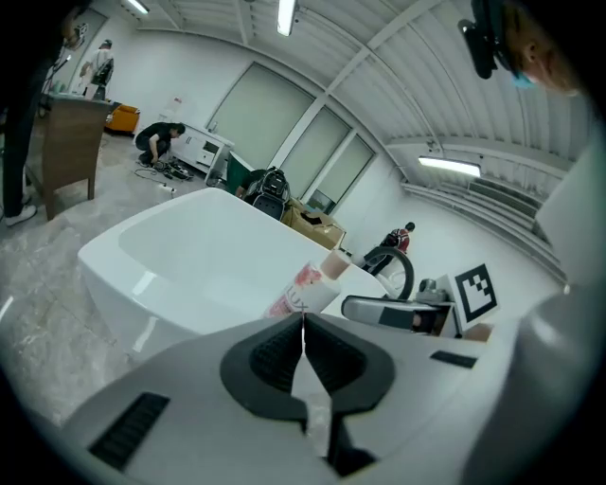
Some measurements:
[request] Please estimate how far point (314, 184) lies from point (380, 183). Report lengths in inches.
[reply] My estimate is 70.8 in.
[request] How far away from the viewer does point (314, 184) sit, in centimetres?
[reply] Depth: 314.1 cm.
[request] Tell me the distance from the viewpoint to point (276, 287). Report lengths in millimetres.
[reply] Roughly 912 mm from the viewpoint.
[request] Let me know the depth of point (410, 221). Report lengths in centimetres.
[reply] 326.2 cm or so.
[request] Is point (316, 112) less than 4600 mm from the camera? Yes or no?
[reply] Yes.
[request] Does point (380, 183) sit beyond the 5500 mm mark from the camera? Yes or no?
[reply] No.
